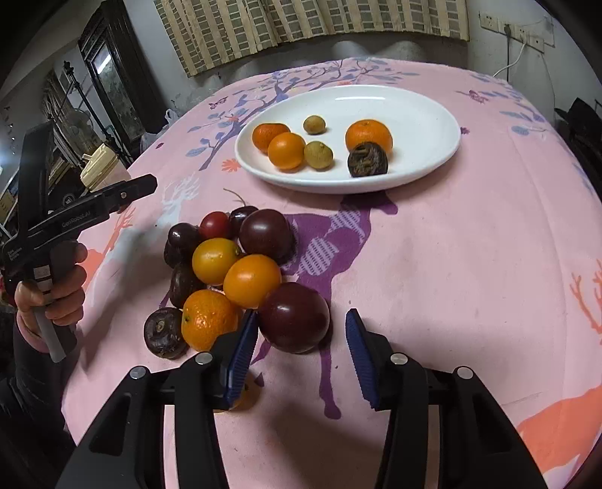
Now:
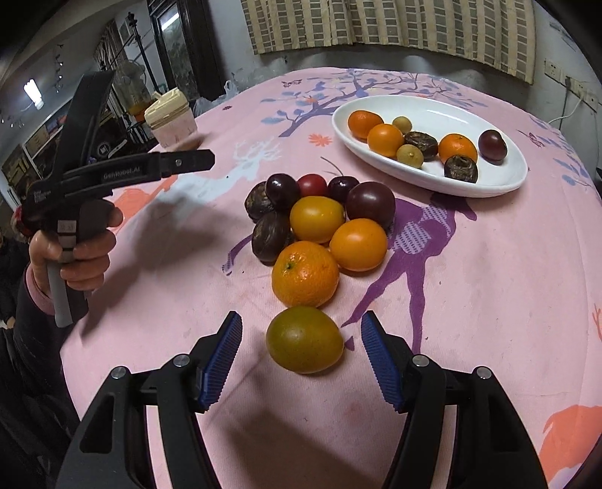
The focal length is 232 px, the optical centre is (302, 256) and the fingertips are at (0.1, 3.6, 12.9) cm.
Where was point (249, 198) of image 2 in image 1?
[165, 249]
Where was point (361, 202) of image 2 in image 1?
[251, 236]
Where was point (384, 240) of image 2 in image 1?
[275, 272]
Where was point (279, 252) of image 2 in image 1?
[184, 303]
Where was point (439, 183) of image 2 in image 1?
[344, 186]
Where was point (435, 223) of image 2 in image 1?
[346, 231]
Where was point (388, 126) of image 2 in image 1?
[287, 136]
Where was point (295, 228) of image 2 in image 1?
[197, 274]
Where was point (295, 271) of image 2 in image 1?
[191, 323]
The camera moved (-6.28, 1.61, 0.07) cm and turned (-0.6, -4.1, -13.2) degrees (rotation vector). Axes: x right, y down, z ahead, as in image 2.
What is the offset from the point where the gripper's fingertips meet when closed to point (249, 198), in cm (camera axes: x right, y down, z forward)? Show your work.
Match in image 1: (165, 249)
Lens distortion: too large to triangulate
Depth by eye ≈ 20.0 cm
Right of the camera ≈ -4.8 cm
Down from the camera ≈ -5.2 cm
From the fingertips = (right, down, depth) - fingertips = (-4.8, -5.2, 20.0) - (0.1, 3.6, 12.9) = (-4.9, -8.8, 7.1) cm
Between the fingers? no
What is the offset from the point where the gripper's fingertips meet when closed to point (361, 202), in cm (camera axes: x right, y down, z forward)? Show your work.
Match in image 1: (251, 236)
Lens distortion: small
With the camera's turn undone = (251, 236) rotated by (0.6, 4.1, 13.2) degrees = (274, 225)
Parallax in x = 274 - 361 = -87 px
Pixels from centre = 274 - 302 = -28 px
Depth = (focal length × move right - pixels from centre × move ahead) / parallax = (232 × (-6.28) - (-28) × 0.07) / (-87) = (-1456.96 - (-1.96)) / (-87) = -1455 / (-87) = 16.7 cm
Right of the camera ≈ 4.4 cm
Down from the camera ≈ -4.0 cm
From the fingertips = (right, down, depth) - fingertips = (4.4, -4.0, 16.7) - (0.1, 3.6, 12.9) = (4.3, -7.6, 3.8) cm
Between the fingers? no
